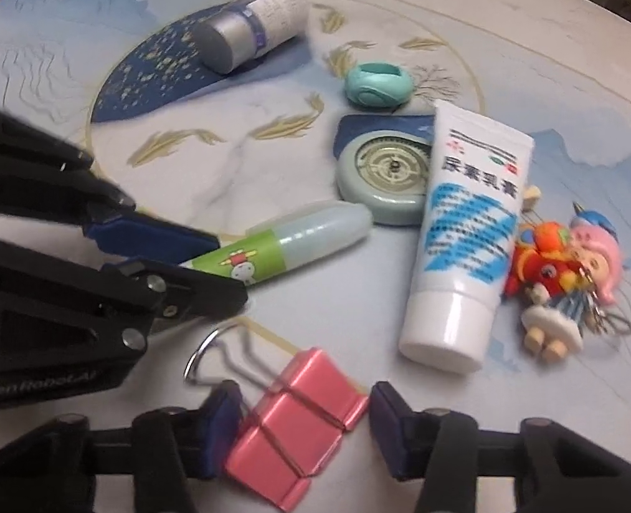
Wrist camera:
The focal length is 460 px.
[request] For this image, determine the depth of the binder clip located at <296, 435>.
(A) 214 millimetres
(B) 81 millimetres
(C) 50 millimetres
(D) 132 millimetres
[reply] (D)
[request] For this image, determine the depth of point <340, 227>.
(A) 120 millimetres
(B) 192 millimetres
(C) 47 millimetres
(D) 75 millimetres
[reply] (B)
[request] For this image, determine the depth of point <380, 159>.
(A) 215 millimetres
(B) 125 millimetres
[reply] (A)
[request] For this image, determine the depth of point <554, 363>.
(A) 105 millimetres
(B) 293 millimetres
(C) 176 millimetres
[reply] (C)
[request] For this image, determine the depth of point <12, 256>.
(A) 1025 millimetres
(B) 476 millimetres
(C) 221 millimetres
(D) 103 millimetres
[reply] (D)
